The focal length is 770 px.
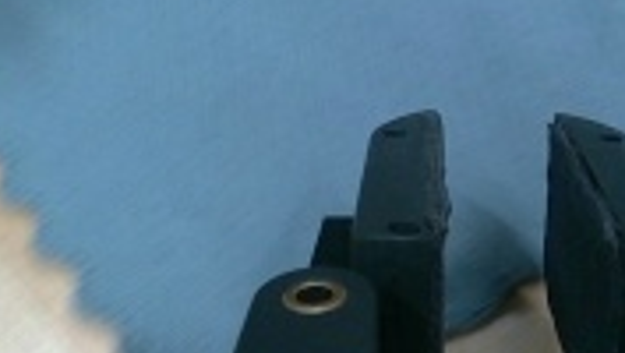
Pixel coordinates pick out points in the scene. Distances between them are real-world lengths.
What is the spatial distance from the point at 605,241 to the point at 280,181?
2.75 inches

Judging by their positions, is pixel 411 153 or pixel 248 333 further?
pixel 411 153

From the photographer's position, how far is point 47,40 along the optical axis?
15.7cm

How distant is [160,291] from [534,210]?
6.0 centimetres

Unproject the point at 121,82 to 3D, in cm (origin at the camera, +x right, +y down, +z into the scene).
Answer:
(-3.5, -1.7, 14.9)

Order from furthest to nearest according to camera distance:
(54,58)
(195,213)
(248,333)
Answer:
(54,58), (195,213), (248,333)

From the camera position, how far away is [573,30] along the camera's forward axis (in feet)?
0.444

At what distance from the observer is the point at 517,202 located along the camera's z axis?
111 mm

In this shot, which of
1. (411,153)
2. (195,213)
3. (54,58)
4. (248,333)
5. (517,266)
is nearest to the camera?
(248,333)

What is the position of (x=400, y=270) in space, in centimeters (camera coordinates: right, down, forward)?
(0.9, 0.9, 7.3)

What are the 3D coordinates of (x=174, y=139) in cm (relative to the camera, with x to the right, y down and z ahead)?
(-2.4, -0.7, 14.1)

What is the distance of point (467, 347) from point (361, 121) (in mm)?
44

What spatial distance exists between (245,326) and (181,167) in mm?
74

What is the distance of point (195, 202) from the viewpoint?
5.27 inches

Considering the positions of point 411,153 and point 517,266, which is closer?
point 411,153

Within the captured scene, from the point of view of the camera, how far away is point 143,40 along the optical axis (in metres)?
0.153

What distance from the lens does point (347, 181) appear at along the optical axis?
130mm

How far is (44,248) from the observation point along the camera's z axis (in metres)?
0.136

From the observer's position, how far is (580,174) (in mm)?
81

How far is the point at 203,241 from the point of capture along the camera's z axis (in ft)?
0.427

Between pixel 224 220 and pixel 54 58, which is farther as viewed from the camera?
pixel 54 58

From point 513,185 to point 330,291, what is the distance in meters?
0.054
